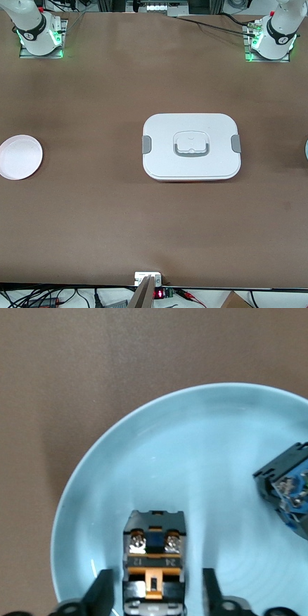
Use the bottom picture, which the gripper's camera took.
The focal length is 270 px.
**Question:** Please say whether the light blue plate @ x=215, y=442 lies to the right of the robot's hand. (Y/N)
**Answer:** Y.

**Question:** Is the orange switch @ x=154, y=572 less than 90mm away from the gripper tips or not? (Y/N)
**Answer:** Y.

